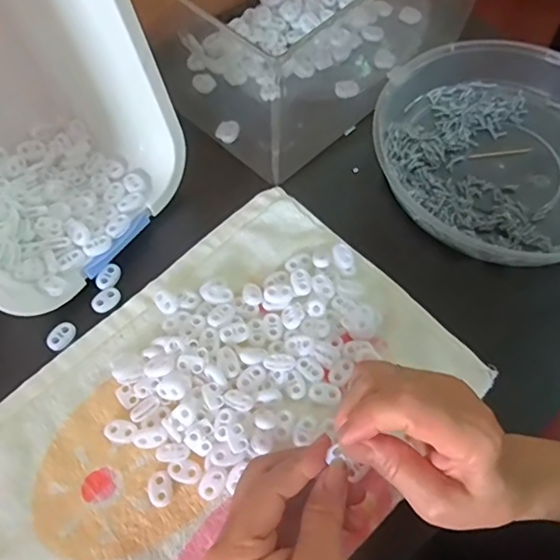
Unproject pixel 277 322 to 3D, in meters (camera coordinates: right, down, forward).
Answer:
(-0.002, 0.032, 0.396)

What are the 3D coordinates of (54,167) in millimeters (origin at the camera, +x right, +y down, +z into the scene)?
(-192, -95, 469)

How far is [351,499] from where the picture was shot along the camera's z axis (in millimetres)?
283

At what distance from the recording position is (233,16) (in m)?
0.562

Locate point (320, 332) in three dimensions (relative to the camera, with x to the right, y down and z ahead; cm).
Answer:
(2.9, 3.8, 38.6)

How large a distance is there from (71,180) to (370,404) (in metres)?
0.338

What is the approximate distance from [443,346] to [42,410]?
0.291 m

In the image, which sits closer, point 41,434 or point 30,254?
point 41,434

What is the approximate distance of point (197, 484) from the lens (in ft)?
1.127

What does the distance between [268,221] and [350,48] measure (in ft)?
0.731

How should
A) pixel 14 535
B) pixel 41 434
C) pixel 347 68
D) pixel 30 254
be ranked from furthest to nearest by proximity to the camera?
pixel 347 68 > pixel 30 254 > pixel 41 434 > pixel 14 535

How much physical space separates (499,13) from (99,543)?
1.401 metres

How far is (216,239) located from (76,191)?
0.122 m

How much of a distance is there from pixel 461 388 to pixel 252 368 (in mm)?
150

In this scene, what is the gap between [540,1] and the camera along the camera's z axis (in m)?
1.226

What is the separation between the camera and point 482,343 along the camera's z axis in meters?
0.459

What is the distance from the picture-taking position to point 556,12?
1.225 metres

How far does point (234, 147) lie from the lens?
1.602ft

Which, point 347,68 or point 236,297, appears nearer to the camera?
point 236,297

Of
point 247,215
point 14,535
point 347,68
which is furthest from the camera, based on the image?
point 347,68

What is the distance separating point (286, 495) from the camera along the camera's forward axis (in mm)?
263

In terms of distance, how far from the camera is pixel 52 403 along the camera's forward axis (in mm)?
371

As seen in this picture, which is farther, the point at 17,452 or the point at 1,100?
the point at 1,100
